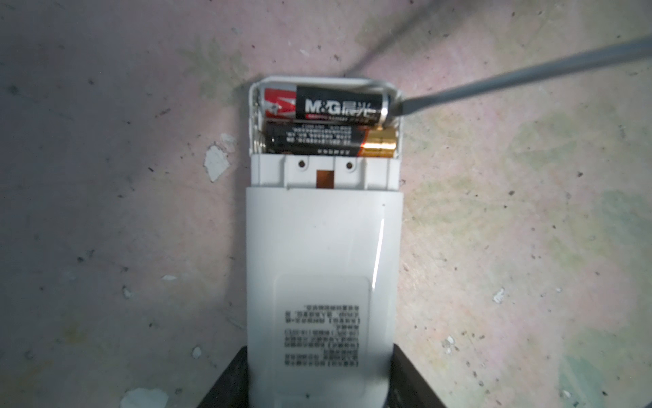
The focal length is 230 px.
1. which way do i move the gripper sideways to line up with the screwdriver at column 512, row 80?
Right.
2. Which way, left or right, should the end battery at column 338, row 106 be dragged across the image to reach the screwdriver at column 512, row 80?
Right.
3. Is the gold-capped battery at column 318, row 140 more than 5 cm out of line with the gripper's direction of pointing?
Yes.
